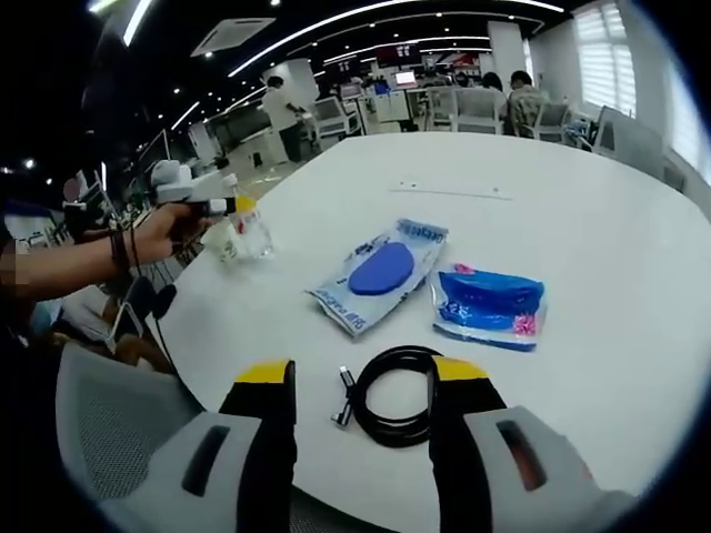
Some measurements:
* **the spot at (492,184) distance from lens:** 46.7 cm
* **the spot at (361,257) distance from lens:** 37.2 cm
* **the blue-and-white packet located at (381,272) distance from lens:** 33.3 cm
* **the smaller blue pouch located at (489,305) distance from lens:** 24.2 cm
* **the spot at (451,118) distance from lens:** 190.5 cm
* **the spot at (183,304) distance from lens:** 40.8 cm
